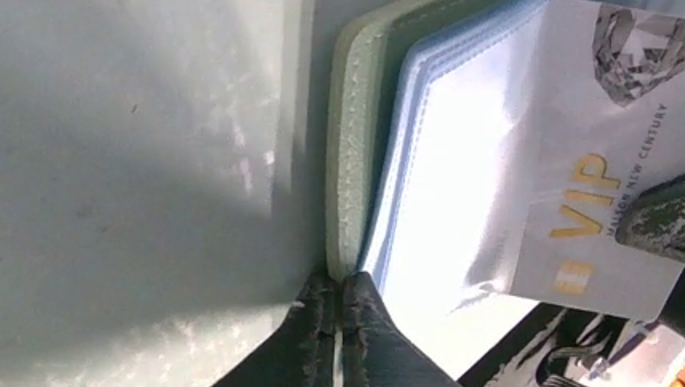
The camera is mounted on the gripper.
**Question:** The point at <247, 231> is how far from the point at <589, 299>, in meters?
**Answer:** Between the point at <589, 299> and the point at <247, 231>, the distance is 0.112 m.

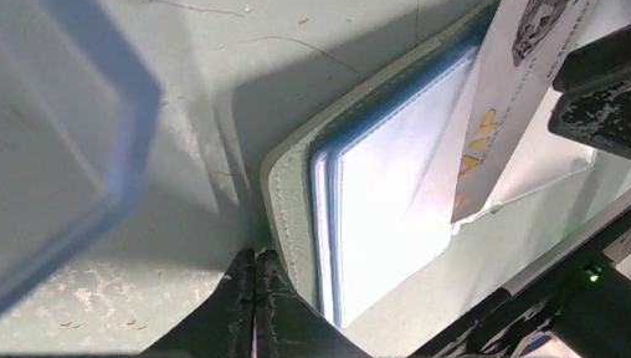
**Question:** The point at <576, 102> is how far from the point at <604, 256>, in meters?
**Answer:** Between the point at <604, 256> and the point at <576, 102>, the distance is 0.273 m.

